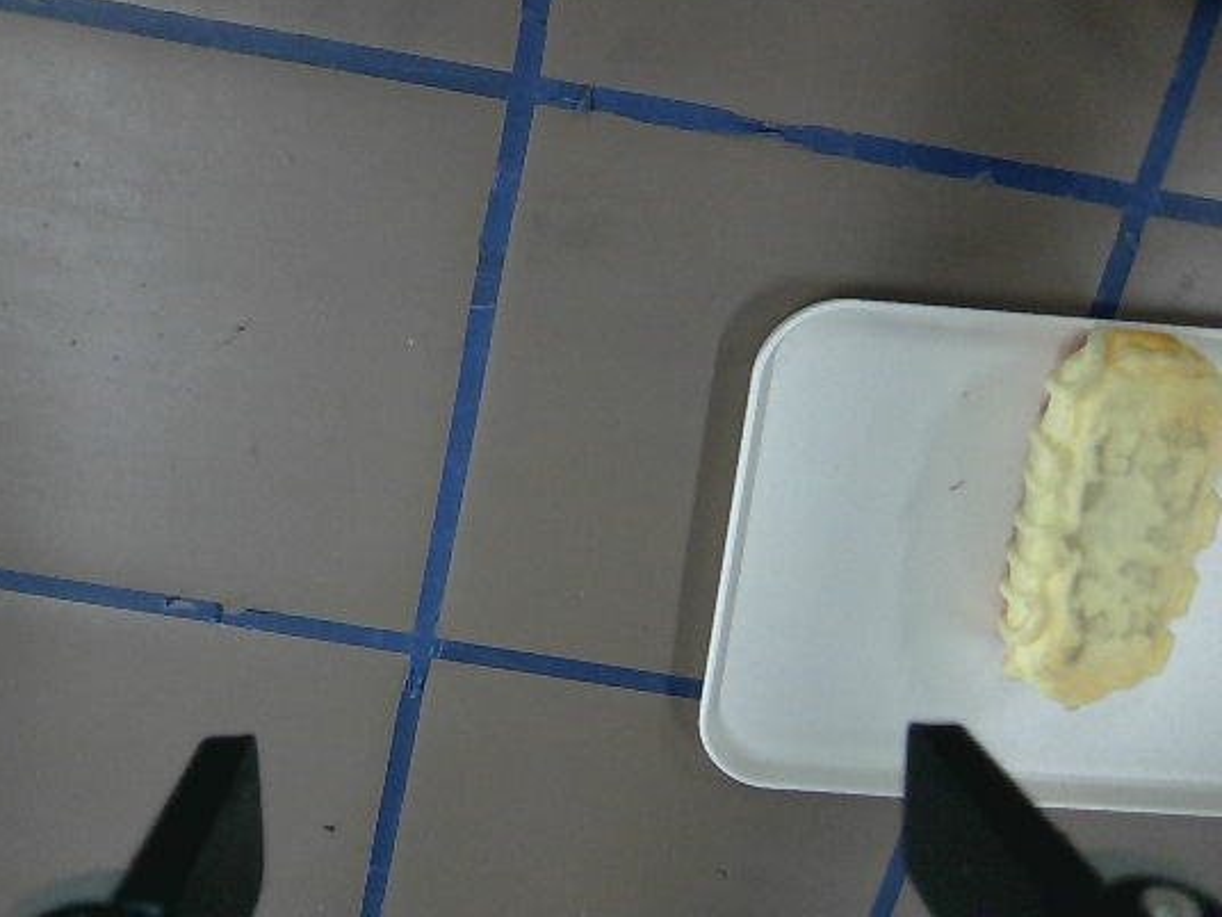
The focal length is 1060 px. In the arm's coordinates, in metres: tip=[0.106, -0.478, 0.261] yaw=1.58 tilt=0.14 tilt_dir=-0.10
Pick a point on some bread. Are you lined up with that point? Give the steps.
Bread: at (1118, 512)
Spot straight below the gripper: (537, 350)
Offset right in the picture ≈ 0.211 m
Offset up in the picture ≈ -0.056 m
Picture right, in the arm's axes = (cos(yaw), sin(yaw)) = (cos(1.58), sin(1.58)) = (-0.009, 1.000)
Picture up, in the arm's axes = (-sin(yaw), cos(yaw)) = (-1.000, -0.009)
Move = offset right × picture right + offset up × picture up = 0.211 × (-0.009, 1.000) + (-0.056) × (-1.000, -0.009) = (0.054, 0.212) m
Goal = tip + move = (0.106, -0.478) + (0.054, 0.212) = (0.160, -0.266) m
Distance to move = √(0.054² + 0.212²) = 0.219 m
Lined up (within 0.02 m)? 0.219 ≥ 0.02, so no
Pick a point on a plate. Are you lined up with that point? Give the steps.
Plate: at (890, 414)
Spot straight below the gripper: (537, 350)
Offset right in the picture ≈ 0.140 m
Offset up in the picture ≈ -0.029 m
Picture right, in the arm's axes = (cos(yaw), sin(yaw)) = (cos(1.58), sin(1.58)) = (-0.009, 1.000)
Picture up, in the arm's axes = (-sin(yaw), cos(yaw)) = (-1.000, -0.009)
Move = offset right × picture right + offset up × picture up = 0.140 × (-0.009, 1.000) + (-0.029) × (-1.000, -0.009) = (0.028, 0.140) m
Goal = tip + move = (0.106, -0.478) + (0.028, 0.140) = (0.134, -0.338) m
Distance to move = √(0.028² + 0.140²) = 0.143 m
Lined up (within 0.02 m)? 0.143 ≥ 0.02, so no
